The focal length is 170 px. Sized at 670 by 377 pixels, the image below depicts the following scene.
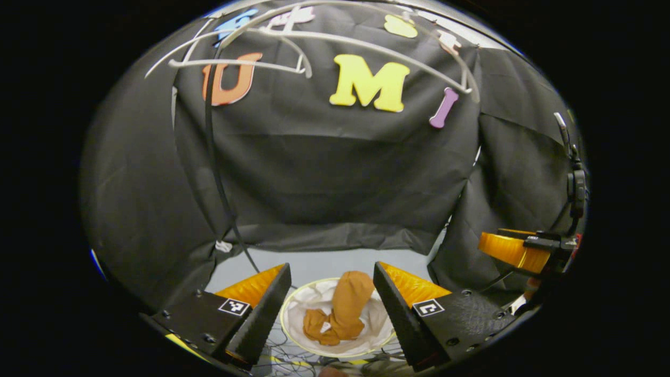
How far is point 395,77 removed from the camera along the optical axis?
20.26 inches

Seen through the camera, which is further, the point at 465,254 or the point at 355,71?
the point at 465,254

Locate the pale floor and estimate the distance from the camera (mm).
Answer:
(315, 261), 948 mm

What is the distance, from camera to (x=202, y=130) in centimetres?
54.9

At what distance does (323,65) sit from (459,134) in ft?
2.498

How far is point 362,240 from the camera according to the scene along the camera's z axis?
1.028 m

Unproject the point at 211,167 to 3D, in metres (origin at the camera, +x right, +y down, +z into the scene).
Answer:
(-0.606, -0.117, 0.661)

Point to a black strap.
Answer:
[216,173]

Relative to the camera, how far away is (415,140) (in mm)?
687

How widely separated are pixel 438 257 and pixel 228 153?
141.5cm

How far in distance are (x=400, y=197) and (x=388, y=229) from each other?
30.3 cm

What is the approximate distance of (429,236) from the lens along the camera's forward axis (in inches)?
41.32

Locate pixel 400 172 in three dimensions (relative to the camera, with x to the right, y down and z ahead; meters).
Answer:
(0.323, -0.089, 0.786)

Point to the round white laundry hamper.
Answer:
(297, 338)

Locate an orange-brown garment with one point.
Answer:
[341, 309]

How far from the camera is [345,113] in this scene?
59.9 cm

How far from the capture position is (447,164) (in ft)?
2.544

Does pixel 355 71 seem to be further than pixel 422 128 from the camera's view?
No

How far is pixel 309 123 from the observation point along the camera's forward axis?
61.0 cm

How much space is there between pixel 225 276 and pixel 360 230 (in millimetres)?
935

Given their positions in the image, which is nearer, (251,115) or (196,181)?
(251,115)
